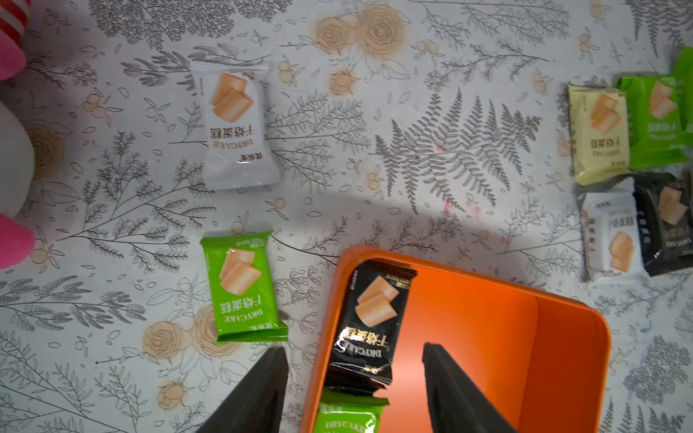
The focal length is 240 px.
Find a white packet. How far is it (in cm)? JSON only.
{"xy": [237, 124], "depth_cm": 17.9}
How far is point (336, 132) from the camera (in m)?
0.201
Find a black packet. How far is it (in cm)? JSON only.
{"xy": [375, 319], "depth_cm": 16.9}
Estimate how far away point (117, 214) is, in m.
0.182
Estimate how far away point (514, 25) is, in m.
0.218
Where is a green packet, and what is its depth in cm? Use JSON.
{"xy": [346, 415], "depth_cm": 16.4}
